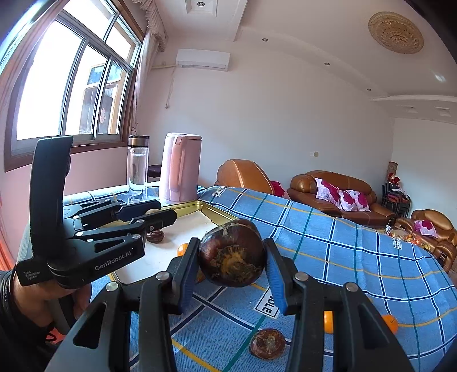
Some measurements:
The physical width of the large dark brown fruit @ (232, 251) comes out to 4.2 centimetres.
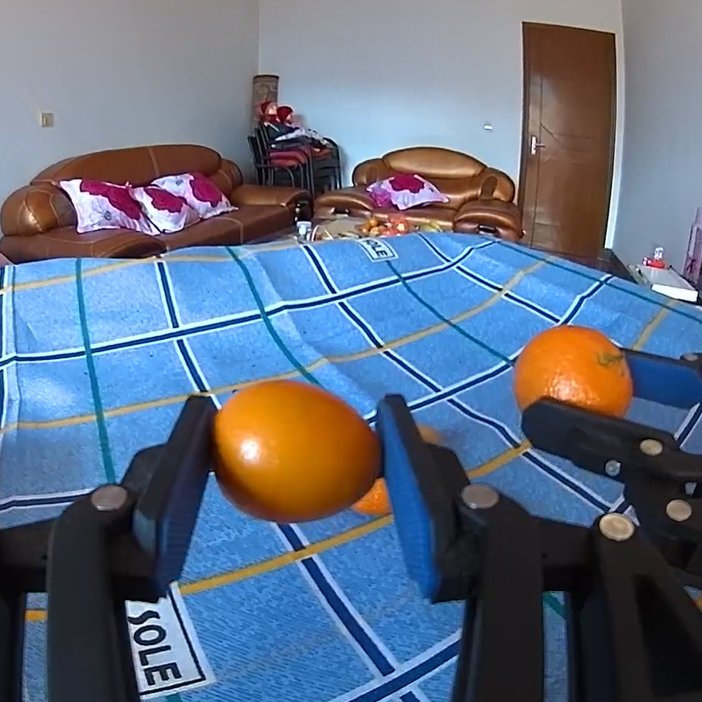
The physical width of the smooth orange @ (293, 452) comes out to 3.7 centimetres.
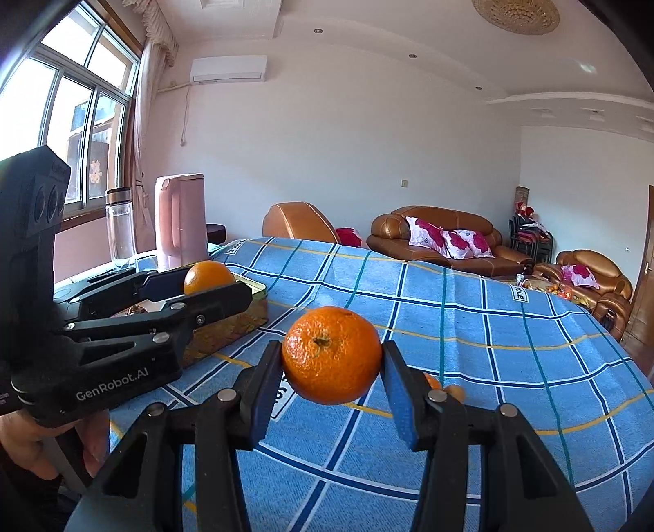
The physical width of the small orange @ (332, 348) comes out to 4.4 centimetres.
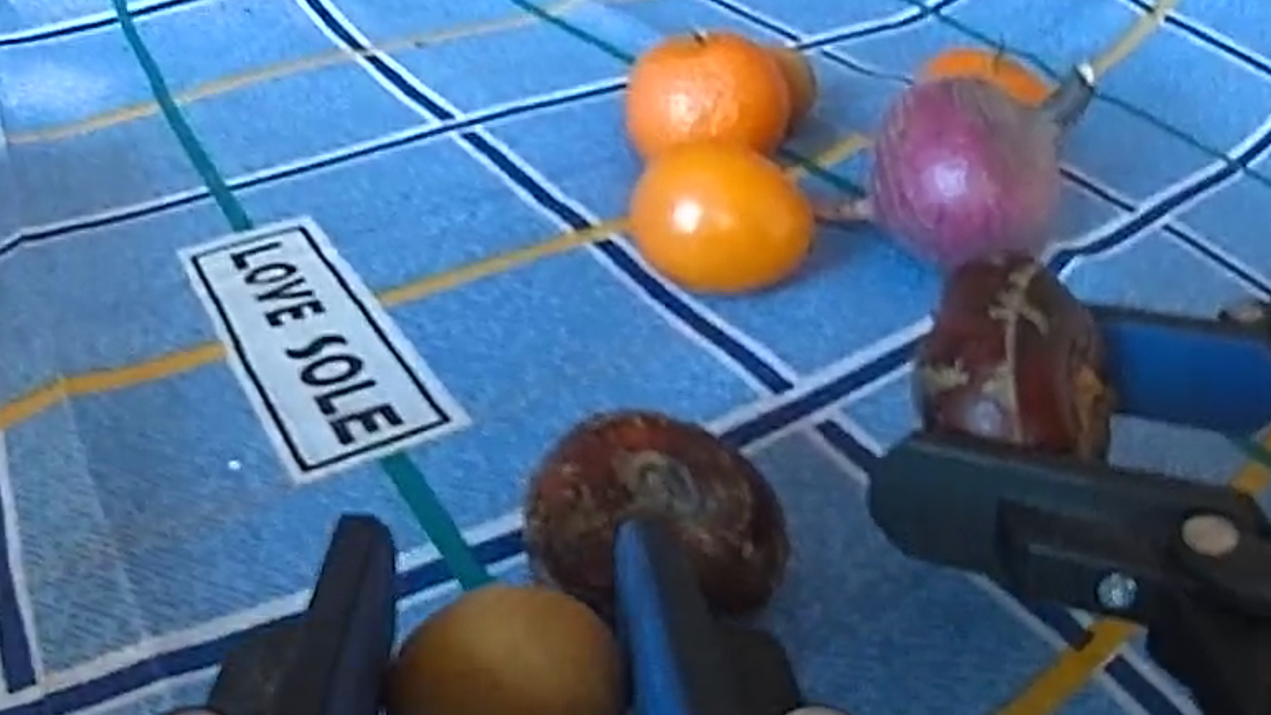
The physical width of the orange @ (720, 217) comes out to 4.2 centimetres.
